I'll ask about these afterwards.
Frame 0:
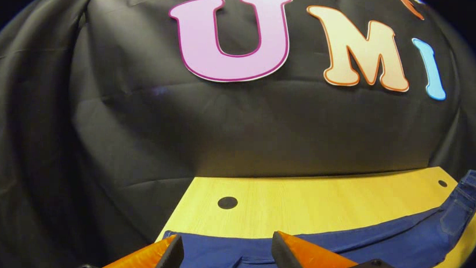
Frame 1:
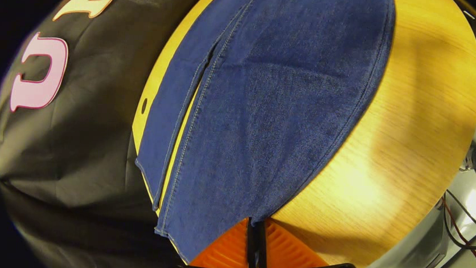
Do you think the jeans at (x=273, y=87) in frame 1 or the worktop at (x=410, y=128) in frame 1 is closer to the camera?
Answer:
worktop
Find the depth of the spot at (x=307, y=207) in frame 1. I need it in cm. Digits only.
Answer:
11.1
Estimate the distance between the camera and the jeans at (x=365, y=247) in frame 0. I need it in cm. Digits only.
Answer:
23.9
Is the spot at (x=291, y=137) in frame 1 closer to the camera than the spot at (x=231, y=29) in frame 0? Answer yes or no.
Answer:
yes
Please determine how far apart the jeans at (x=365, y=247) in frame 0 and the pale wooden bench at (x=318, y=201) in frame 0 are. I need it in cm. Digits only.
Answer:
20.3
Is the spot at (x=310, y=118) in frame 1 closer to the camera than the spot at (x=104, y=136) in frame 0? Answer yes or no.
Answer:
yes
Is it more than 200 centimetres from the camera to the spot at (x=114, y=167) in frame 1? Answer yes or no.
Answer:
no
